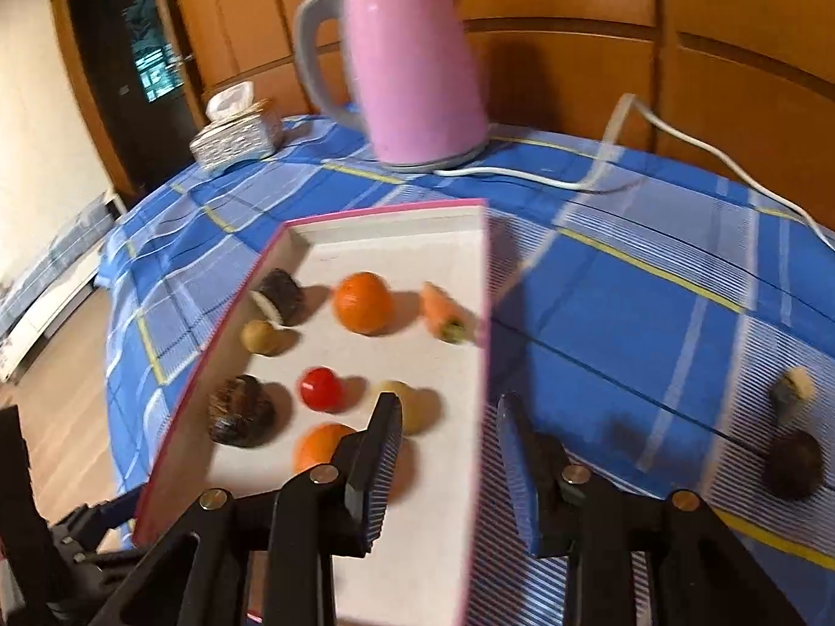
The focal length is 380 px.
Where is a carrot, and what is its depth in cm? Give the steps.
Position in the image: (442, 313)
Edges: (428, 328), (454, 302)
Size in the image = sqrt((454 - 428)^2 + (328 - 302)^2) = 37 px
Physical size: about 2.3 cm
Distance from the camera = focal length * physical size / size in the image = 380 * 2.3 / 37 = 23.6 cm
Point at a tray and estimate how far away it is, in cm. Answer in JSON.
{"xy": [401, 601], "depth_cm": 12.9}
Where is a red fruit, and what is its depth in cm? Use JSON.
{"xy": [320, 388], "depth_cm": 19.6}
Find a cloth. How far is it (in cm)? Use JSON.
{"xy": [654, 302], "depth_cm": 23.8}
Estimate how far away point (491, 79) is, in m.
0.472
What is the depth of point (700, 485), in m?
0.148
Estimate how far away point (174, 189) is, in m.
0.656
